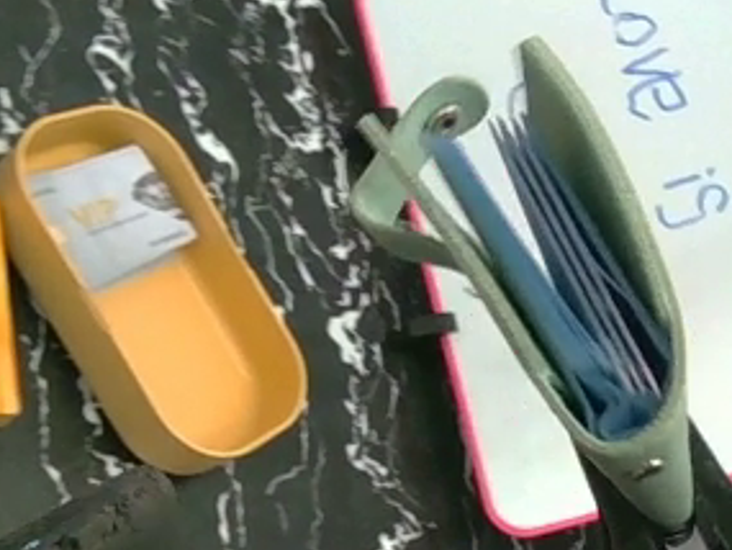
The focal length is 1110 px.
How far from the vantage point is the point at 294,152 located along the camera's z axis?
742 mm

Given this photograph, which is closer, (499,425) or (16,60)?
(16,60)

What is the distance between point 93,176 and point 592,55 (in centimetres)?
36.4

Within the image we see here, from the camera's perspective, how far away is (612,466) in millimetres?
173

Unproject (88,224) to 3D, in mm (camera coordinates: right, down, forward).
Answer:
(-135, -24, 579)

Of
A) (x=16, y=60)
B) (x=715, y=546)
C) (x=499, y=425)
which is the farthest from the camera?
(x=499, y=425)

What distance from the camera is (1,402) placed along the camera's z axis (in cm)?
51.5

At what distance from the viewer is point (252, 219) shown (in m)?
0.69

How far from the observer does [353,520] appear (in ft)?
2.12

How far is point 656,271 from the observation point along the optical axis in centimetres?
17.1

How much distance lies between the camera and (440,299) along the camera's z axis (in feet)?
2.41

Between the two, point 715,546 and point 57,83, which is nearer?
point 715,546

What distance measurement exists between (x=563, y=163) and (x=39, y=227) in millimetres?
399

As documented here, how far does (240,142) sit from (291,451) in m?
0.20

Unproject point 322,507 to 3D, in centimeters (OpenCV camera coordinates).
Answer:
(-2.3, 13.3, 63.5)

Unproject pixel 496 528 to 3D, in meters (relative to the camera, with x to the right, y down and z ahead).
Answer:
(0.088, 0.168, 0.723)

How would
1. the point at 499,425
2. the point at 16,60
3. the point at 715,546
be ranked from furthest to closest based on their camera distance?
the point at 499,425 > the point at 16,60 > the point at 715,546

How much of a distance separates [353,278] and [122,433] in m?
0.22

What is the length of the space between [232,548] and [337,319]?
0.575ft

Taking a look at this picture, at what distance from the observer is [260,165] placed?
0.71 metres

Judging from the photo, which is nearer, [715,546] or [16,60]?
[715,546]

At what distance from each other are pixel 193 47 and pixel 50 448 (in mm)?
287

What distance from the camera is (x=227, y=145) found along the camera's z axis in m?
0.70
